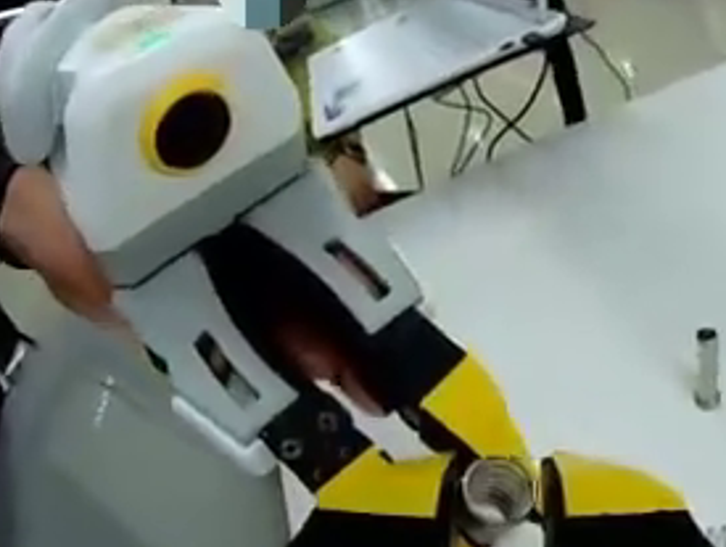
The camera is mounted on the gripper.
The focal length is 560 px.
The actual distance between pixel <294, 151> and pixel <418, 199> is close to 45 centimeters.
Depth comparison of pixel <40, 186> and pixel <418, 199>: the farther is pixel <418, 199>.
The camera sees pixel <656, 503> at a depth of 8 centimeters.
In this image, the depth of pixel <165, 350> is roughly 15 centimeters.
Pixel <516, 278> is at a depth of 43 centimeters.
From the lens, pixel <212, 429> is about 14 centimeters away.
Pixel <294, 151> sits 17 centimeters from the camera.
